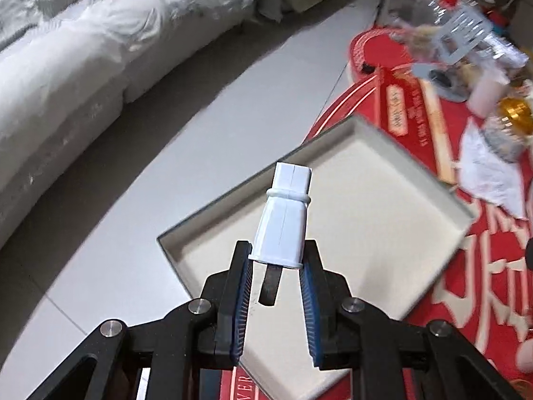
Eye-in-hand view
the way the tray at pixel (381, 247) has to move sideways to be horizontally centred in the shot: left.
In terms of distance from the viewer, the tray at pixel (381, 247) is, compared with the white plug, farther.
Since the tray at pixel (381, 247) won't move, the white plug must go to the right in the image to meet it.
